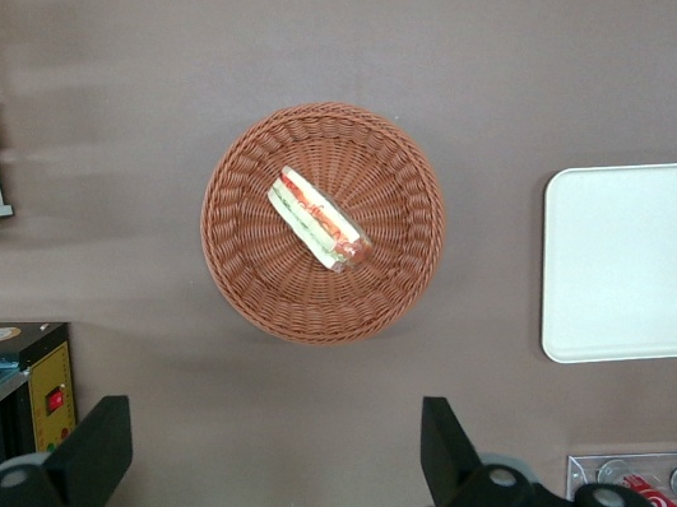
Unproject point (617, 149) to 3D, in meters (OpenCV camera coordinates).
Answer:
(0.347, -0.130, 0.627)

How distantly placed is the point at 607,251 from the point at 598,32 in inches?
10.61

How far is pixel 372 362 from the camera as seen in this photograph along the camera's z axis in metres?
0.656

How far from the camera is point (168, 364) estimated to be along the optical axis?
2.099 ft

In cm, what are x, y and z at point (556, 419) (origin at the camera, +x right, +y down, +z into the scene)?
(29.6, 22.6, 68.7)

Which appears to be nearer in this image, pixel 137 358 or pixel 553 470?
pixel 137 358

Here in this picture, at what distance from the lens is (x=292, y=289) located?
2.023 feet

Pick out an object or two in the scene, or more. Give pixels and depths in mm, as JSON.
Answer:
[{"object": "tray", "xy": [639, 263], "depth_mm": 652}, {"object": "wicker basket", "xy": [263, 259], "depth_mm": 609}]

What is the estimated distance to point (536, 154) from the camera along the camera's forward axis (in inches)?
24.49

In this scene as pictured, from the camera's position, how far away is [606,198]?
633 millimetres

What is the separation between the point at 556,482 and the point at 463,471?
76.1 cm

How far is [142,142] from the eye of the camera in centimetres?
58.9

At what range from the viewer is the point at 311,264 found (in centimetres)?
61.7

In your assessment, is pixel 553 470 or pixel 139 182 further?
pixel 553 470

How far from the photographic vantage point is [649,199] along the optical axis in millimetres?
638

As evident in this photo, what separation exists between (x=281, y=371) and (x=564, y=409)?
15.25 inches

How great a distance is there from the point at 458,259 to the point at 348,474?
1.077ft
